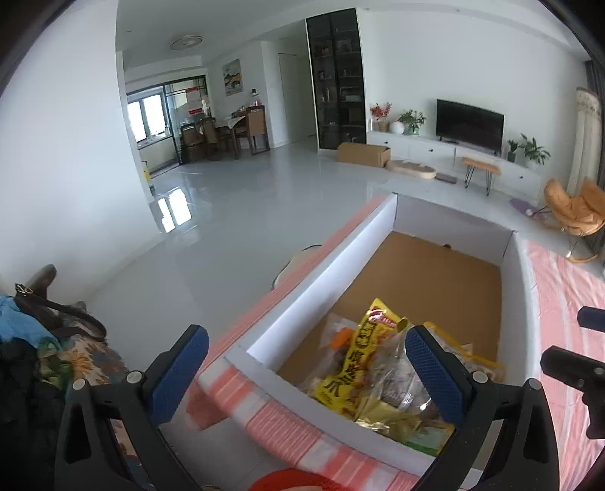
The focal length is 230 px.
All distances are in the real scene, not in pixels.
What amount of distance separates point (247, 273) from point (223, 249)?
33.8cm

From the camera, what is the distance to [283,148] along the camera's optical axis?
3.73 metres

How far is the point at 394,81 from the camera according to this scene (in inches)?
82.78

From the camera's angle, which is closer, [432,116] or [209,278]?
[209,278]

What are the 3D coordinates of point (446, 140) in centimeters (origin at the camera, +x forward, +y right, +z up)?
(216.7, 169.8, 142.4)

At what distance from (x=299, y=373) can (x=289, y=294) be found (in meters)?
0.12

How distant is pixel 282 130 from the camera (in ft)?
12.18

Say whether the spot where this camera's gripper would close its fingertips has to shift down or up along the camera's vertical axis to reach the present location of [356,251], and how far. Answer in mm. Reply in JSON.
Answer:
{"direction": "up", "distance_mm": 48}

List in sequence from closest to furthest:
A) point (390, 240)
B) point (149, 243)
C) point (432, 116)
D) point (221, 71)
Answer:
point (390, 240) < point (149, 243) < point (432, 116) < point (221, 71)

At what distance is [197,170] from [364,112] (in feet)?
9.08

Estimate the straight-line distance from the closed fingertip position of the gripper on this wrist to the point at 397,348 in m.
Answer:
0.15

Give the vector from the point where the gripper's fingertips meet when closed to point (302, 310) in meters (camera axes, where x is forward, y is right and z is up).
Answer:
(0.191, -0.004, -0.037)

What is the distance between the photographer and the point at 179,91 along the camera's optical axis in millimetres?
3279

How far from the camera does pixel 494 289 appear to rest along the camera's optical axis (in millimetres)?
361

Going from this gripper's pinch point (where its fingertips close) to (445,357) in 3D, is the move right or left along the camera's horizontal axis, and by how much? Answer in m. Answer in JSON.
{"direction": "right", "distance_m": 0.054}

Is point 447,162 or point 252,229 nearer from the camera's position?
point 252,229

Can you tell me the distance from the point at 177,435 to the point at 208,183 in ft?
9.19

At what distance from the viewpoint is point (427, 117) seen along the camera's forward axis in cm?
216.2

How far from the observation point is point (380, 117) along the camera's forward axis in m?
2.50

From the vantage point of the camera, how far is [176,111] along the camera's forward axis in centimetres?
346.7

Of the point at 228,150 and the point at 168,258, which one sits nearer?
the point at 168,258

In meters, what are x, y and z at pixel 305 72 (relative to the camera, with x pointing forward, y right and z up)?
(3.342, -0.001, 3.489)

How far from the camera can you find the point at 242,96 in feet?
11.32

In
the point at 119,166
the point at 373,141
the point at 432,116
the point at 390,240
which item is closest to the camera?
the point at 390,240

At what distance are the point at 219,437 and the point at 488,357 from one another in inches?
31.02

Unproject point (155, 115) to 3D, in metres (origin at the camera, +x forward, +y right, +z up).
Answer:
(3.234, -2.950, 2.841)

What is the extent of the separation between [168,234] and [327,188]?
1532mm
